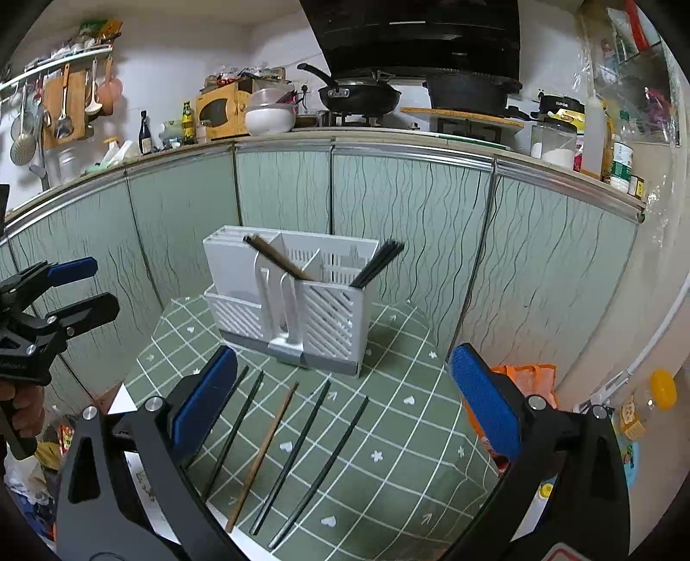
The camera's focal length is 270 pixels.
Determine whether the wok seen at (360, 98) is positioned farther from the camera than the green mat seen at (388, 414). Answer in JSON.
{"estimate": true}

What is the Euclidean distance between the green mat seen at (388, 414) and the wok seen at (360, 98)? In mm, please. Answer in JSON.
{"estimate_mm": 1062}

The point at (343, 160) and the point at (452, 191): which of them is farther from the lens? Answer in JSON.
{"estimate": "point at (343, 160)"}

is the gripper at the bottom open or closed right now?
it's open

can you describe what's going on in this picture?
it's a view of a kitchen, with a curved counter full of cookware, bottles and utensils above pale green cabinet doors. in front is a green cloth with a white grid pattern, holding a white slotted utensil holder and some loose chopsticks. black gripper parts with blue pads show at the edges, and a hand is partly visible on the left.

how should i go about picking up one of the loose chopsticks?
pinch it gently around the middle so it stays balanced and doesn't roll away.

